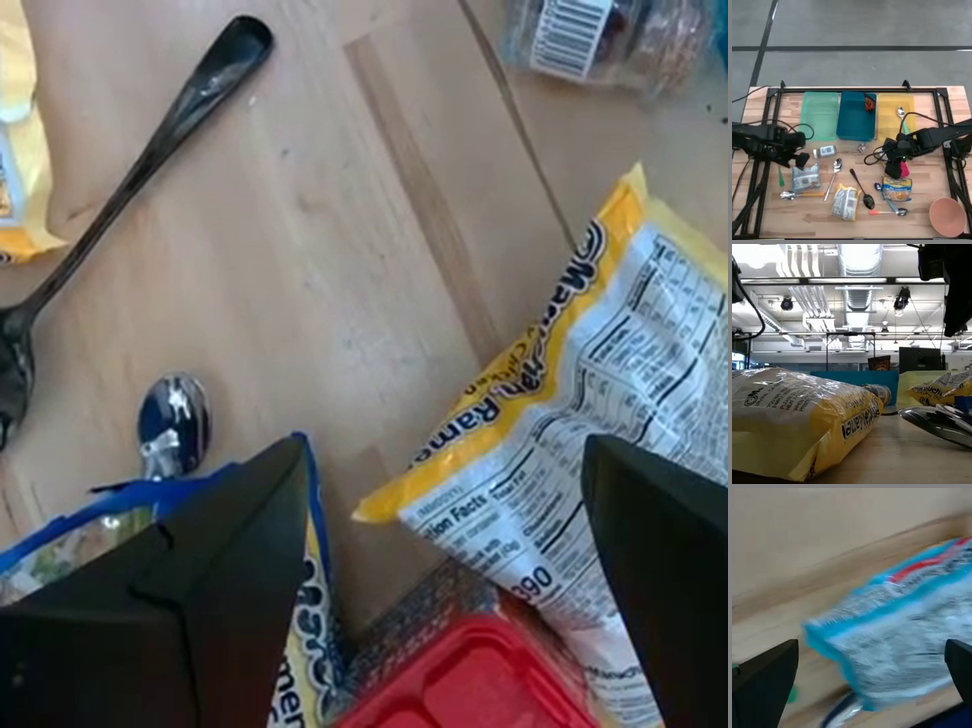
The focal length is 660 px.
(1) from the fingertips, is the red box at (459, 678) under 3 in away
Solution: Yes
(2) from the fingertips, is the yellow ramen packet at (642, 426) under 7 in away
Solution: Yes
